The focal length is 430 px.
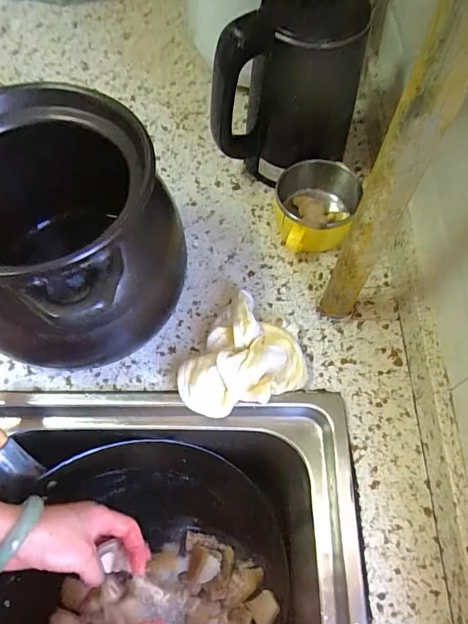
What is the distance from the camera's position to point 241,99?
2.138 ft

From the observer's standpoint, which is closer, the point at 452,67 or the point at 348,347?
the point at 452,67

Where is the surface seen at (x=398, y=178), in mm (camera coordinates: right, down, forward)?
(109, -85, 301)

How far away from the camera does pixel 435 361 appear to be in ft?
1.332

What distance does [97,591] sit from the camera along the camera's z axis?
0.374 metres

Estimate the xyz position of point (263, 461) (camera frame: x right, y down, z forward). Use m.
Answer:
(0.034, 0.171, 0.466)

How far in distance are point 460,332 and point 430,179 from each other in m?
0.153

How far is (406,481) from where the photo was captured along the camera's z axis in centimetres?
38.5

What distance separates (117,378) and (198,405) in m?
0.092

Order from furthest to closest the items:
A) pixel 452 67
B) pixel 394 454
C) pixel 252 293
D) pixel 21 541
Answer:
pixel 252 293 → pixel 394 454 → pixel 21 541 → pixel 452 67

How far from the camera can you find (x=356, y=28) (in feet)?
1.476

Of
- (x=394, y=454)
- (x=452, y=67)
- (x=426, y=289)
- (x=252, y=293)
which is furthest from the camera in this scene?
(x=252, y=293)

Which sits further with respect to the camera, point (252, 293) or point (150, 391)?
point (252, 293)

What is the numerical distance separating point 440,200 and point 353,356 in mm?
170

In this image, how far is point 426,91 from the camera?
25.0 centimetres

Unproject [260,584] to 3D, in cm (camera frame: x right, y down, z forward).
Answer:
(3.2, 33.4, 48.1)

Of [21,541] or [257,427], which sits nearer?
[21,541]

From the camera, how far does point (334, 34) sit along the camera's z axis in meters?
0.439

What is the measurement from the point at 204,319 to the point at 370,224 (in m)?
0.203

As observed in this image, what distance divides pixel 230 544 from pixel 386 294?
357mm

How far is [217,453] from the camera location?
469 millimetres

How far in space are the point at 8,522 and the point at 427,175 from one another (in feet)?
1.567

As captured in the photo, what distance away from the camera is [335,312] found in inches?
18.15
